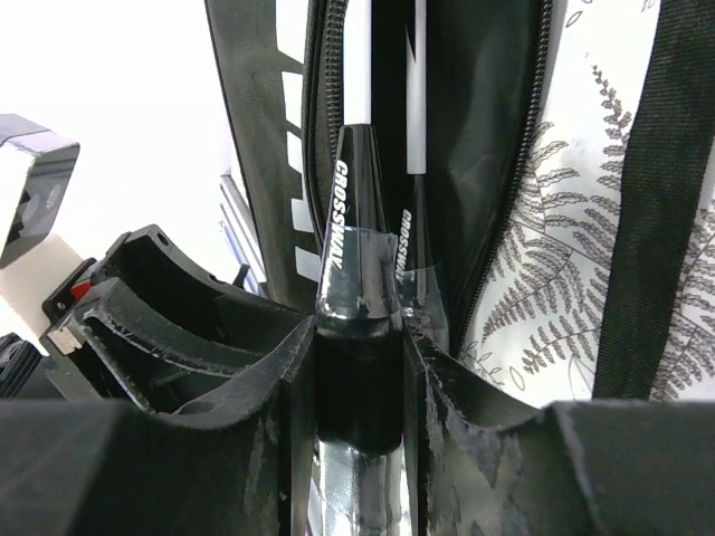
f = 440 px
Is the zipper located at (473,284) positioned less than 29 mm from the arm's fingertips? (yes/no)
no
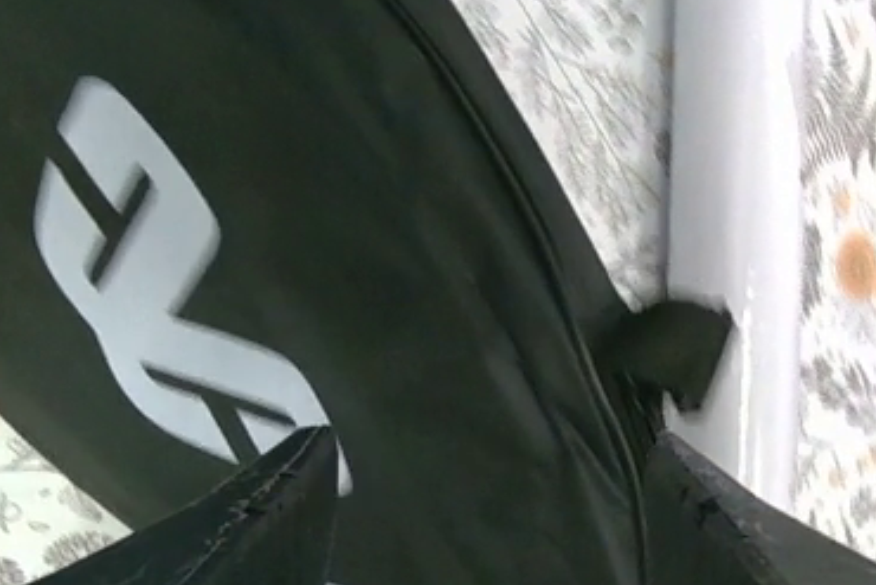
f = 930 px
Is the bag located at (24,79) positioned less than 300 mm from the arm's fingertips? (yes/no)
yes
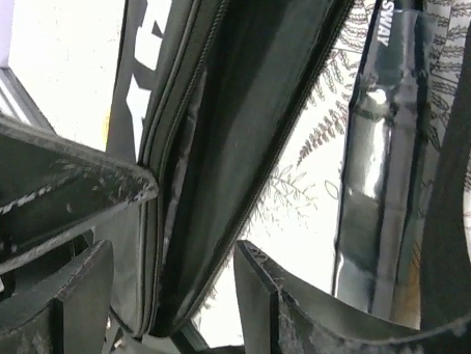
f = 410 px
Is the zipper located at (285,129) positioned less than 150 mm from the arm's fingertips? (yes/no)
yes
